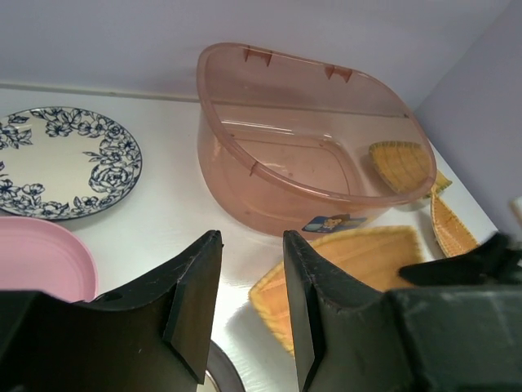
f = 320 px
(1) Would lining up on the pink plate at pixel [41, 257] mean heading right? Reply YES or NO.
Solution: NO
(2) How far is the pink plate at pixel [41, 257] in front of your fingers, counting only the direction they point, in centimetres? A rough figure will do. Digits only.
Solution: 11
